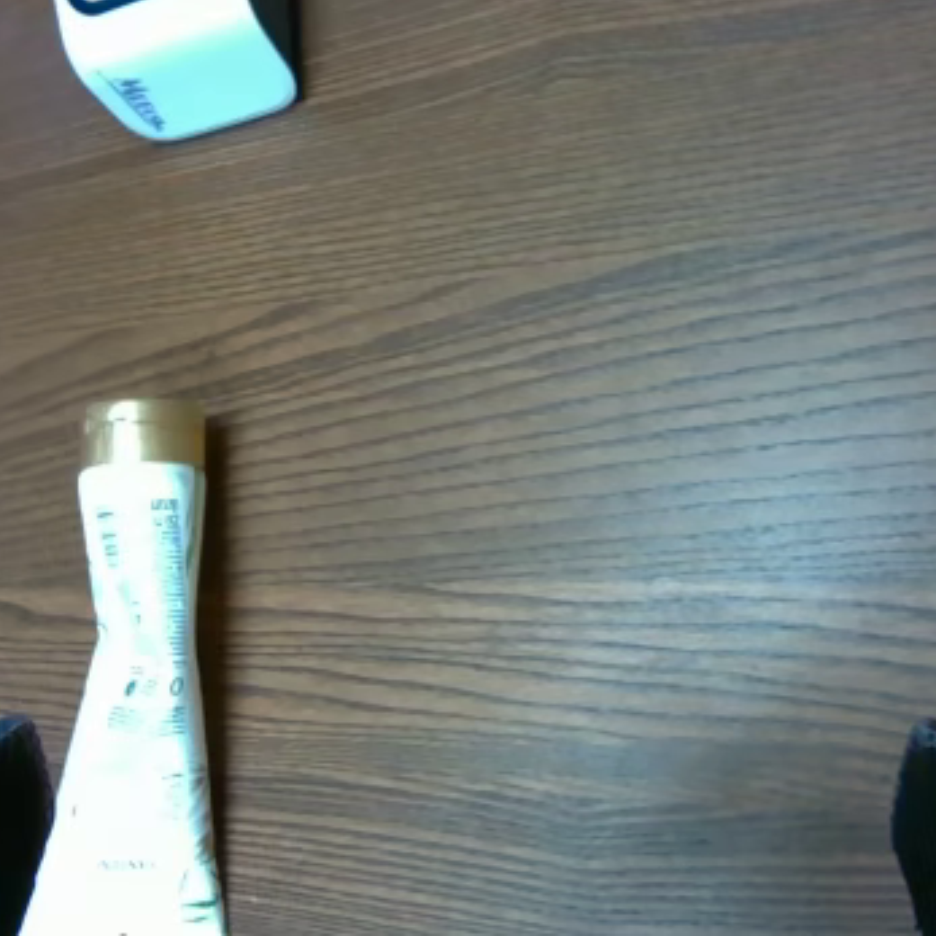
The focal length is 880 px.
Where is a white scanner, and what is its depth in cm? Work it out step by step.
Position in the image: (179, 31)
Edges: (68, 52), (292, 52)
Apparent size = 292 - 68 = 224 px
True size: about 9.4 cm
Depth = focal length * true size / apparent size = 880 * 9.4 / 224 = 36.9 cm
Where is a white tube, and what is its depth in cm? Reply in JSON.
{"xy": [130, 856], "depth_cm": 30.9}
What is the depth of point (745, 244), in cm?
31.5
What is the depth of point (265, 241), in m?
0.387
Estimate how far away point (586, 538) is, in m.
0.313
